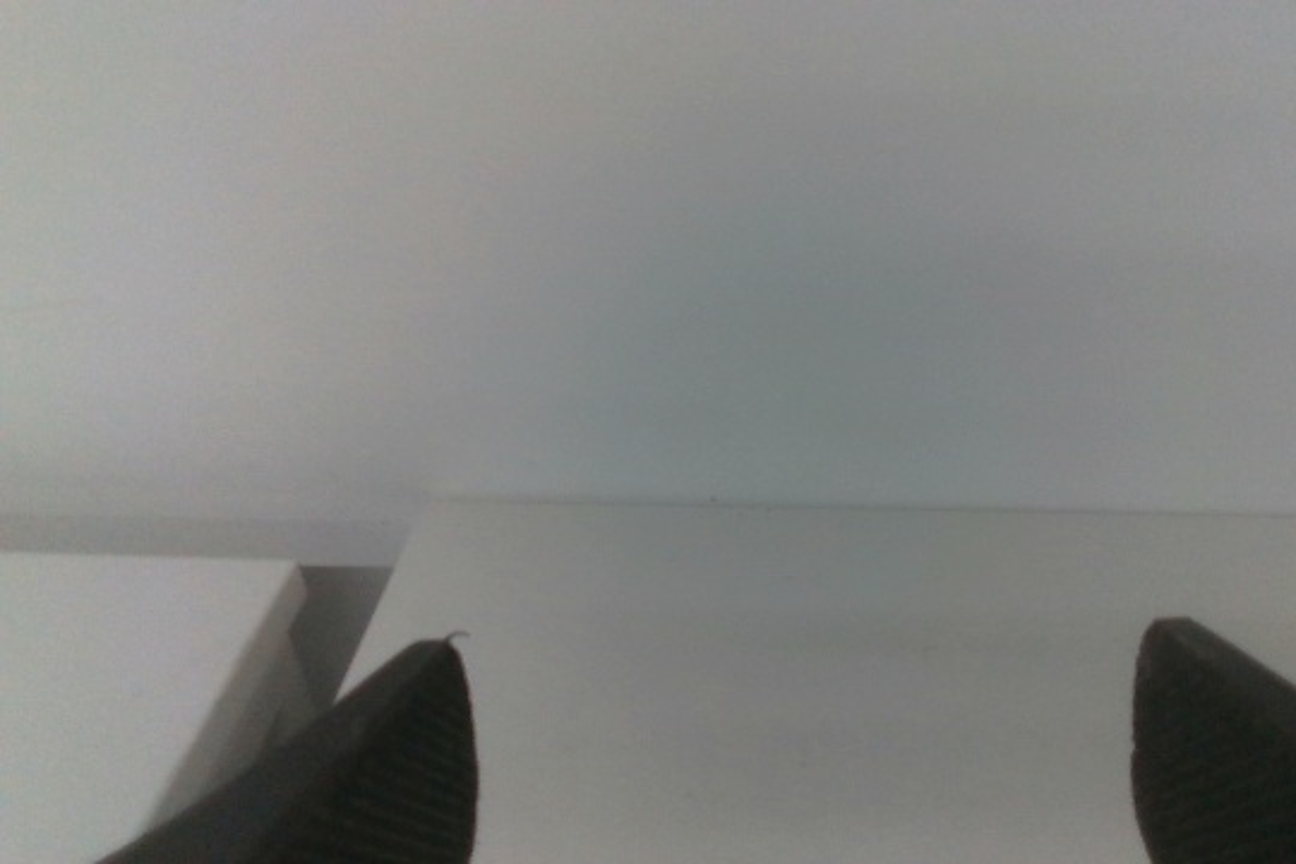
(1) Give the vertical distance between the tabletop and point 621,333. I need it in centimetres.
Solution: 11.4 cm
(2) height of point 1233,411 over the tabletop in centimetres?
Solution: 7.1 cm
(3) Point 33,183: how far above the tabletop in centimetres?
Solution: 19.3 cm
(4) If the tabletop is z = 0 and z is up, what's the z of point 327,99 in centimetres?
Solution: 23.8 cm
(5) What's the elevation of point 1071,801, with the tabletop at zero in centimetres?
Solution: 0.0 cm
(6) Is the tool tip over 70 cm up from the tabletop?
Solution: no
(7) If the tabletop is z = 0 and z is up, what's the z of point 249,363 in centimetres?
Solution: 9.1 cm
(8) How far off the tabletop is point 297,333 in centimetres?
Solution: 11.0 cm
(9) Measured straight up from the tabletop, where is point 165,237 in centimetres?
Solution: 16.5 cm
